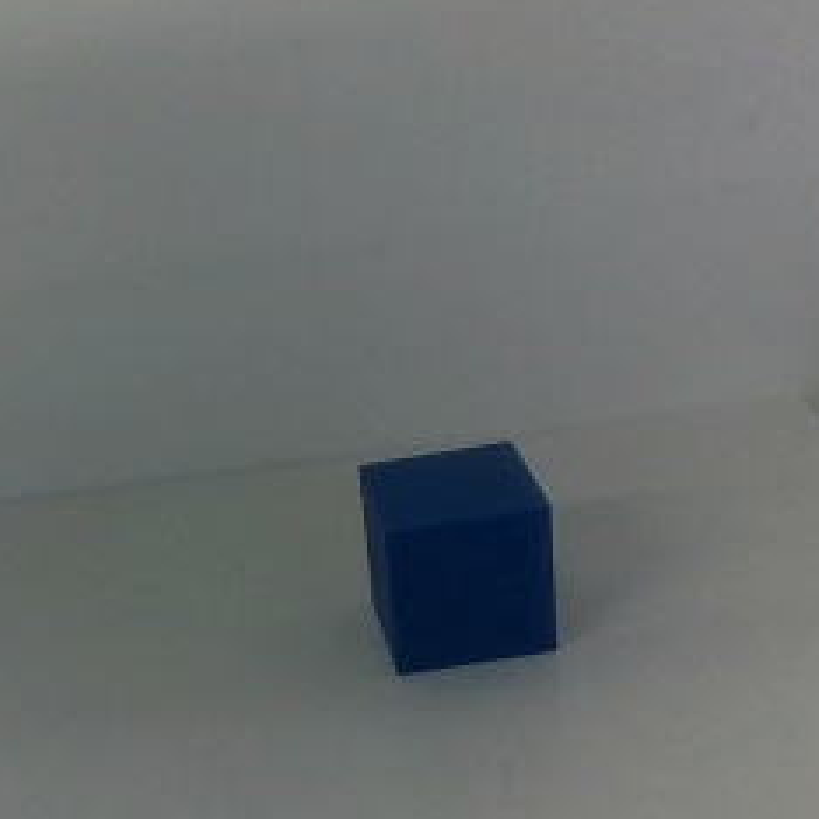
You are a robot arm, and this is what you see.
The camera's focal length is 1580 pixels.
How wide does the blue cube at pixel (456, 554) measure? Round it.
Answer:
Approx. 2in.
